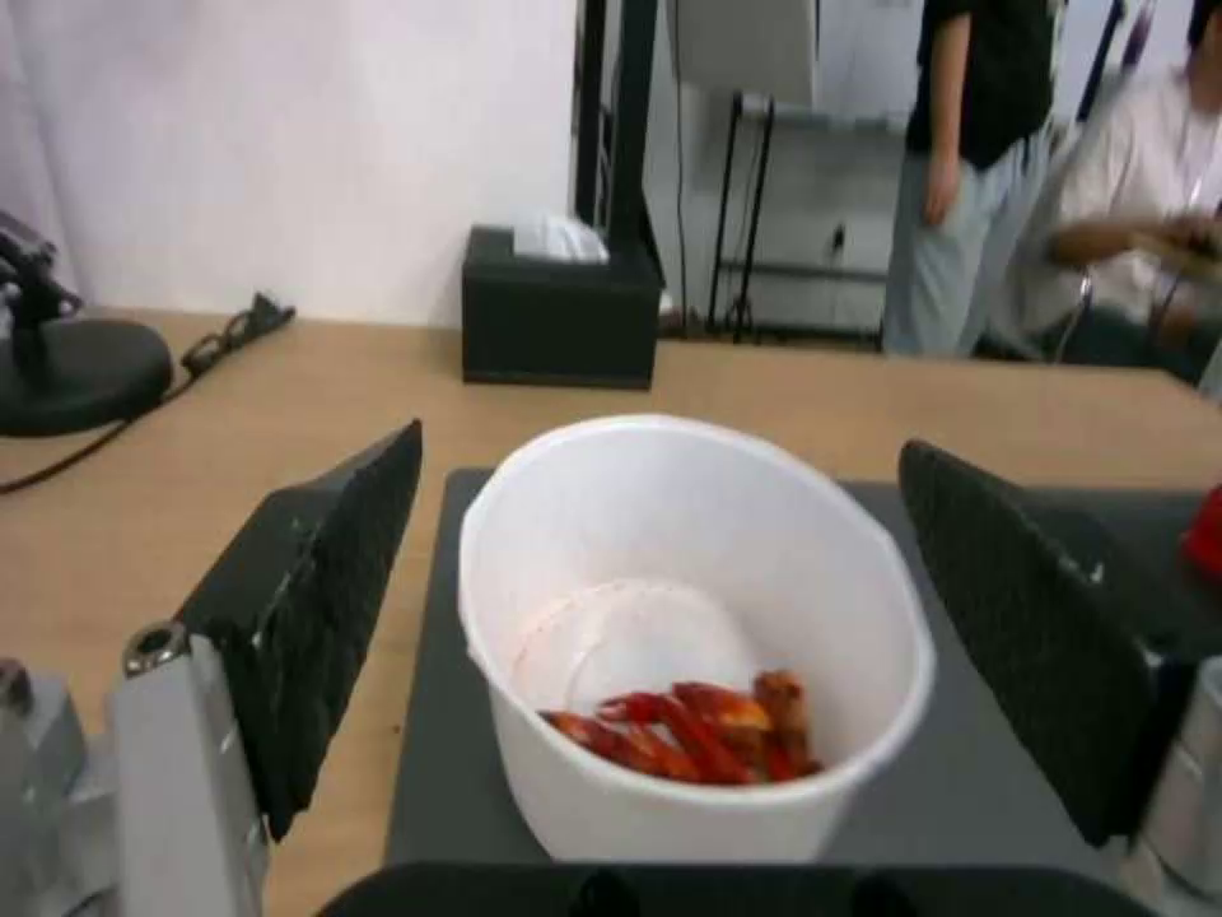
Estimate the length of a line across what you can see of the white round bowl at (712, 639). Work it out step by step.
Physical span ≈ 21.0 cm
Edges: (467, 639), (929, 639)
Apparent span = 929 − 467 = 462 px
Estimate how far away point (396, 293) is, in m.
0.72
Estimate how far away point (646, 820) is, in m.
0.23
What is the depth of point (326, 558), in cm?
9.2
